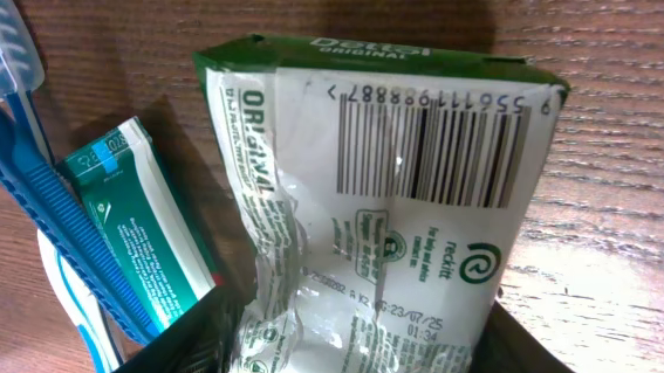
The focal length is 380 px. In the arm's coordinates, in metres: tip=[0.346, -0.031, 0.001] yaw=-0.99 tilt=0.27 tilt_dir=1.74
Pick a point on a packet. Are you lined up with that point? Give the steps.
Packet: at (113, 170)
Where the gripper would land: (326, 306)
Error right in the picture ~ -0.059 m
Error up in the picture ~ 0.030 m
Picture right, in the arm's axes = (cos(yaw), sin(yaw)) = (cos(-0.99), sin(-0.99)) = (0.549, -0.836)
Picture up, in the arm's axes = (-sin(yaw), cos(yaw)) = (0.836, 0.549)
Move = error right * picture right + error up * picture up = -0.059 * (0.549, -0.836) + 0.030 * (0.836, 0.549) = (-0.007, 0.066) m
Target = tip + move = (0.346, -0.031) + (-0.007, 0.066) = (0.339, 0.035) m
Distance to move = sqrt((-0.007)**2 + 0.066**2) = 0.066 m
Lined up (within 0.02 m)? 0.066 >= 0.02, so no
